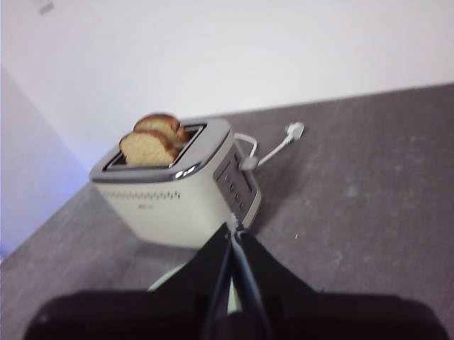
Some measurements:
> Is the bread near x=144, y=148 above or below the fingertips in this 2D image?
In the 2D image, the bread near x=144, y=148 is above the fingertips.
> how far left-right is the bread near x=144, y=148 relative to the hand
Close to 13.5 cm to the left.
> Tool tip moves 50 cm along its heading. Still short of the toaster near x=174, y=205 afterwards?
no
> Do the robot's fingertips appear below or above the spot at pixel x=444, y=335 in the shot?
In the shot, the robot's fingertips are above the spot at pixel x=444, y=335.
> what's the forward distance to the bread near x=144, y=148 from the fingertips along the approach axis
35.5 cm more.
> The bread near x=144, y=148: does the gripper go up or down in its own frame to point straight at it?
For pointing at the bread near x=144, y=148, the required vertical shift in the gripper's frame is down.
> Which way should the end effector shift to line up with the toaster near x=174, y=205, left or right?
Looks like left.
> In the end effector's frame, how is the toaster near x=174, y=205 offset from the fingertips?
Go 8.5 cm to the left, 14.6 cm down and 30.1 cm forward.
